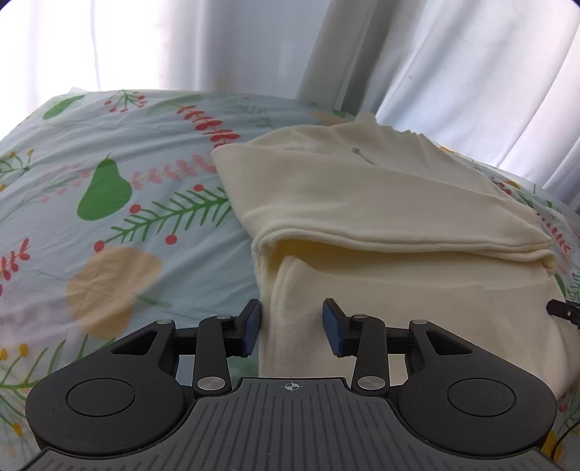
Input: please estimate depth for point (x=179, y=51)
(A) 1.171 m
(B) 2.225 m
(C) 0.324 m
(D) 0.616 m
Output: (C) 0.324 m
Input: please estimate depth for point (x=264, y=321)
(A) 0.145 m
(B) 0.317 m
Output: (A) 0.145 m
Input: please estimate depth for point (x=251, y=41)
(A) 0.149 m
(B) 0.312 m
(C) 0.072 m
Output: (B) 0.312 m
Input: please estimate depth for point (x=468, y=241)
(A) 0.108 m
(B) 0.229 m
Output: (B) 0.229 m
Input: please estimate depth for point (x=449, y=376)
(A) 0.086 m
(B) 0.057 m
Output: (B) 0.057 m
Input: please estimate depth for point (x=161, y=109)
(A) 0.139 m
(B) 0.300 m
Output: (B) 0.300 m
